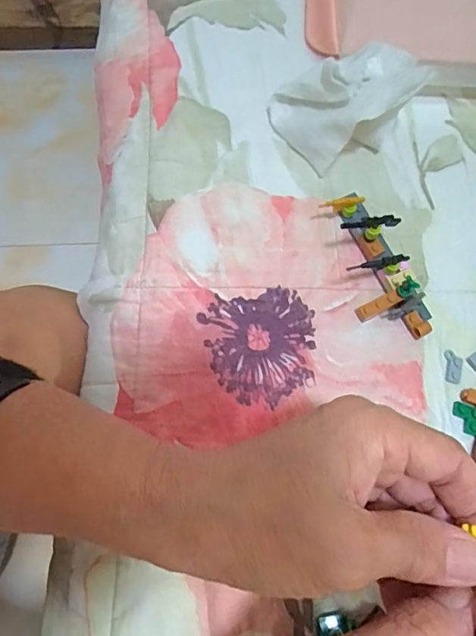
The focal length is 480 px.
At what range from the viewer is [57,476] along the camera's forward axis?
17.0cm

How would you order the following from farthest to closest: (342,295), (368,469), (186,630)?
(342,295), (186,630), (368,469)

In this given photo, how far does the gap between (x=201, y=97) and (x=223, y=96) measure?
0.015 metres

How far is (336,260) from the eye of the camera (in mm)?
303

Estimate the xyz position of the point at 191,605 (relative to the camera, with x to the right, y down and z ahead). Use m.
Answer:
(-0.024, 0.146, 0.242)

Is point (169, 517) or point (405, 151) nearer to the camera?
point (169, 517)

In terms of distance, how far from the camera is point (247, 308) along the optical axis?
0.288 meters

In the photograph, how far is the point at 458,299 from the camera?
0.301 metres

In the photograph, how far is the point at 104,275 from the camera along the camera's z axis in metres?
0.299

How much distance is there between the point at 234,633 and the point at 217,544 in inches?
4.59

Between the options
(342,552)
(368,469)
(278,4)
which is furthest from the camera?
(278,4)

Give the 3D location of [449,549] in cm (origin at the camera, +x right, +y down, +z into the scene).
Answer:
(7.7, 8.5, 17.5)

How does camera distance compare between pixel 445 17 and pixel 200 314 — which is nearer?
pixel 200 314

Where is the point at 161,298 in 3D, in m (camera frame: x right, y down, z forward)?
(-0.046, -0.012, 0.287)

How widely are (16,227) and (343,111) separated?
0.697 metres

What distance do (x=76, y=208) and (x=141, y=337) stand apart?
2.040 ft

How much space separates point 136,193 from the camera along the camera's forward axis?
306 millimetres

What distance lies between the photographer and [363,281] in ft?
0.983

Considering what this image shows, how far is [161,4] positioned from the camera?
35.7 cm

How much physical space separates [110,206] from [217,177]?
72 mm

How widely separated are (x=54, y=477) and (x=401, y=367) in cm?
19.8

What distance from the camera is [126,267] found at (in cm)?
29.3

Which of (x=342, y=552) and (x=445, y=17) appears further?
(x=445, y=17)
